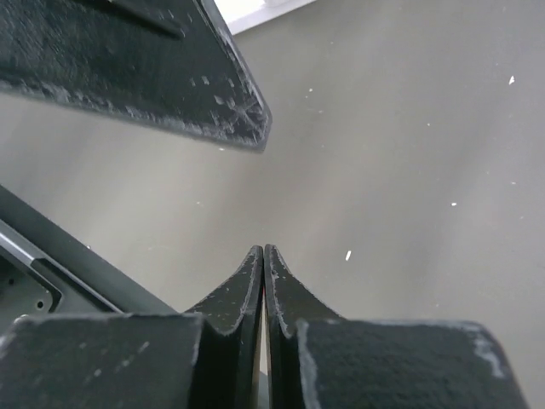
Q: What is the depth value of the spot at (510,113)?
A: Approximately 10.0 inches
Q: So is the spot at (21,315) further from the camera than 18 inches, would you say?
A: No
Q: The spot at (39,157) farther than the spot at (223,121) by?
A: Approximately 9.6 inches
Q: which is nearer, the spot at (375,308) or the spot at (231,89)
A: The spot at (231,89)
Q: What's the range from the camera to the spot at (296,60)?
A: Approximately 11.5 inches
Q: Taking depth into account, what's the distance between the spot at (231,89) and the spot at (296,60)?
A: Approximately 8.9 inches
